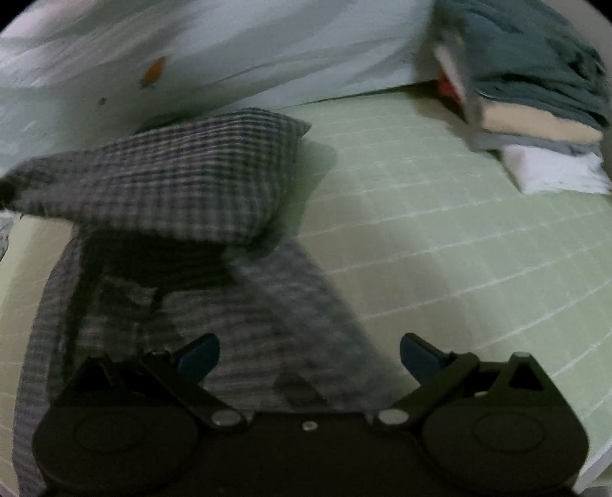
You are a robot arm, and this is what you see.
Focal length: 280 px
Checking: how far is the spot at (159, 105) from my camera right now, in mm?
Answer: It's 410 mm away.
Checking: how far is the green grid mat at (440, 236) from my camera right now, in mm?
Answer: It's 234 mm away.
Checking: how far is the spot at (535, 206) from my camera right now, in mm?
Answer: It's 241 mm away.
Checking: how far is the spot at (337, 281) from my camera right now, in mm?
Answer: It's 222 mm away.
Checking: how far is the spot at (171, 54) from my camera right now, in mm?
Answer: It's 322 mm away.
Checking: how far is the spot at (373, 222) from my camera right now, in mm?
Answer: It's 257 mm away.
